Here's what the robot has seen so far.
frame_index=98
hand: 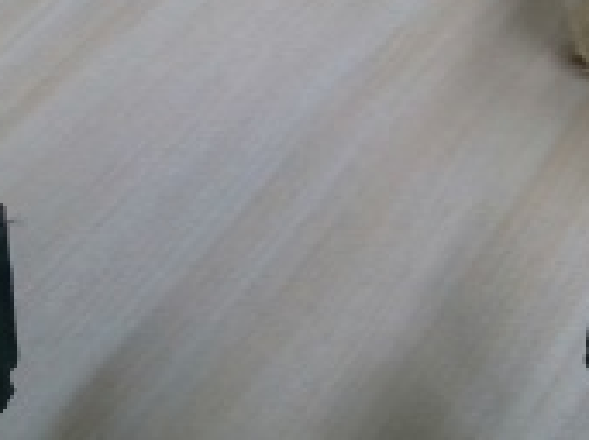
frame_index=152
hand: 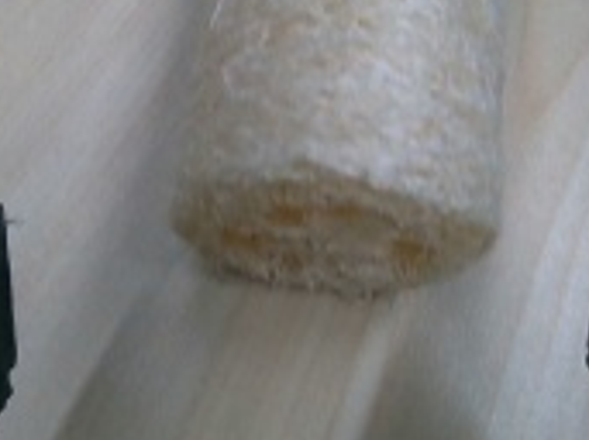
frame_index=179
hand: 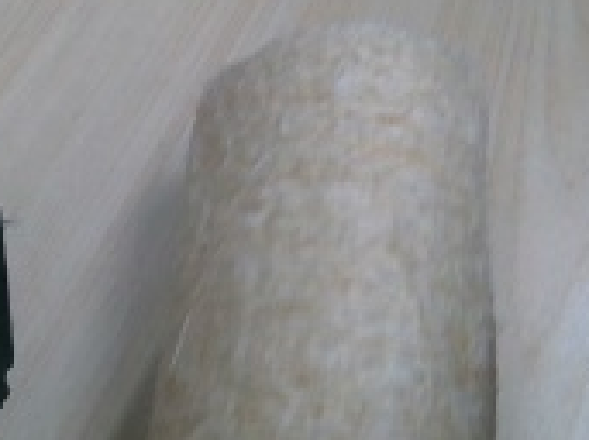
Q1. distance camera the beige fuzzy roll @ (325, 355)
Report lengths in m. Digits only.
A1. 0.09

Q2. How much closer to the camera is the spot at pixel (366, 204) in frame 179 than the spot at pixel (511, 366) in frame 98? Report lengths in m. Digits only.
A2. 0.03

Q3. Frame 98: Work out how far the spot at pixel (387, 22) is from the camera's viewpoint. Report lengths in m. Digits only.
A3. 0.16

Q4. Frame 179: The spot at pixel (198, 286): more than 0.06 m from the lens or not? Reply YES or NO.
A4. YES

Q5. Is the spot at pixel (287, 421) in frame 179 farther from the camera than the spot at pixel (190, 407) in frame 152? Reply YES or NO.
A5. NO

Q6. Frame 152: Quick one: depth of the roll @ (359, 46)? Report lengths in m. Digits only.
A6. 0.10

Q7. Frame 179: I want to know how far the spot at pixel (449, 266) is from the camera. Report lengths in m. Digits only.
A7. 0.10

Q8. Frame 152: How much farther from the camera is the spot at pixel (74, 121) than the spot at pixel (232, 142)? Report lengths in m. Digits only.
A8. 0.04

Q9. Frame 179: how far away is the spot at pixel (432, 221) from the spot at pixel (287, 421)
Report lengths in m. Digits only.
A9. 0.03

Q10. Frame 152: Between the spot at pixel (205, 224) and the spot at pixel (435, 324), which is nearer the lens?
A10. spot at pixel (205, 224)

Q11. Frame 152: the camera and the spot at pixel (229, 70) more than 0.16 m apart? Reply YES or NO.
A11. NO

